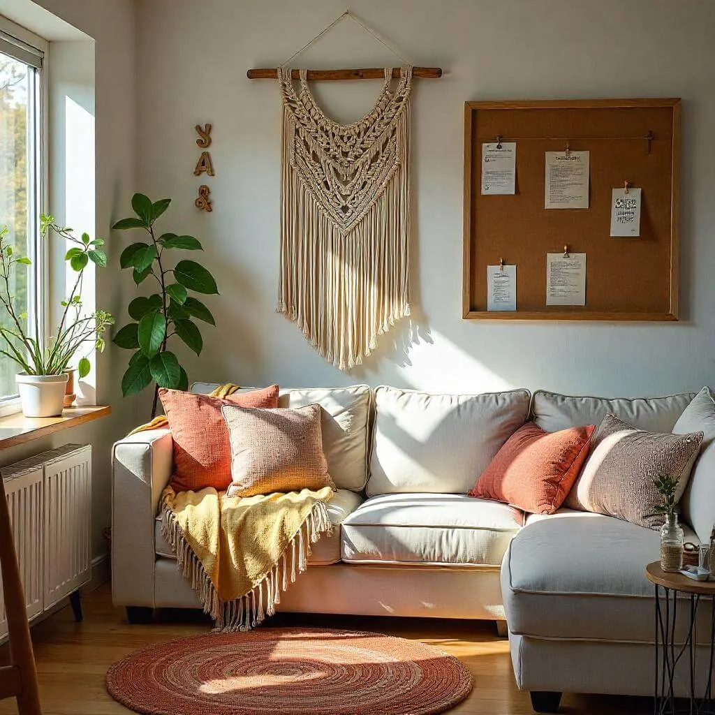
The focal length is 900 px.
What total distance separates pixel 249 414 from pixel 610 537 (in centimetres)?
146

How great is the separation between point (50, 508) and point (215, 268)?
1.46 m

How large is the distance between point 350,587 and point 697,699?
1.23 m

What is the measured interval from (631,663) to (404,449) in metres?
1.39

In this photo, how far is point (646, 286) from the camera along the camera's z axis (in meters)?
3.99

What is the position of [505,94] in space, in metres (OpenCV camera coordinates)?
(0.66, -1.18, 4.04)

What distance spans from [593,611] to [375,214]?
2139mm

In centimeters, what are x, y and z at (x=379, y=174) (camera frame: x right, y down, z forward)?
(10, -83, 409)

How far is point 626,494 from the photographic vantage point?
10.3 ft

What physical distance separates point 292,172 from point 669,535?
244 cm

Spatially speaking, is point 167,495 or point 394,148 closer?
point 167,495

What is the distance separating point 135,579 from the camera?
338 cm

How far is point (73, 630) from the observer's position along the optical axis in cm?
338

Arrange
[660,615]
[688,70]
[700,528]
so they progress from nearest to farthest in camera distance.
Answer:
[660,615] → [700,528] → [688,70]

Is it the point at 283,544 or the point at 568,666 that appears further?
the point at 283,544

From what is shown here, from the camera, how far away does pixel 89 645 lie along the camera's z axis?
3.23 meters

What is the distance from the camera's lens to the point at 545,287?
4.05 meters

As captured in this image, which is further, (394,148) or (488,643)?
(394,148)

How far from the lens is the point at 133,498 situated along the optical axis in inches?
133

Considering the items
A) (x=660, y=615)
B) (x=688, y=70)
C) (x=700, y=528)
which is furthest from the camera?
(x=688, y=70)

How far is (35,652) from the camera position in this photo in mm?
3137

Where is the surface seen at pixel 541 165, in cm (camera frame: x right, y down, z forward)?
(82, -86, 402)

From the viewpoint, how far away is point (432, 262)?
413 centimetres
